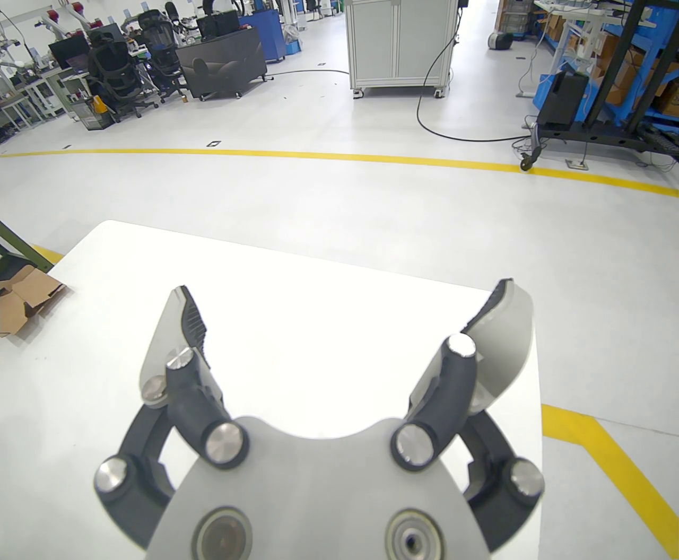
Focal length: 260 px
- Give an estimate of the distance between pixel (x=591, y=227) and pixel (x=581, y=216).
a) 3.6 cm
b) 8.7 cm
c) 5.6 cm
- b)
- Between pixel (x=581, y=216) and pixel (x=85, y=421), what's closest to the camera?
a) pixel (x=85, y=421)
b) pixel (x=581, y=216)
- a)
- Depth to pixel (x=295, y=312), please.
a) 10.8 cm
b) 42.5 cm
c) 21.5 cm
d) 5.5 cm
- b)
- In this picture, how far from the camera is pixel (x=298, y=163)?
a) 425.9 cm
b) 121.4 cm
c) 280.3 cm
d) 184.5 cm
- d)
- which of pixel (x=591, y=227) and pixel (x=322, y=356) does the camera see from farther away
a) pixel (x=322, y=356)
b) pixel (x=591, y=227)
- b)
- Estimate how far from the lens pixel (x=541, y=211) is.
a) 39.7 cm
b) 71.8 cm
c) 22.0 cm
d) 129.6 cm
- d)
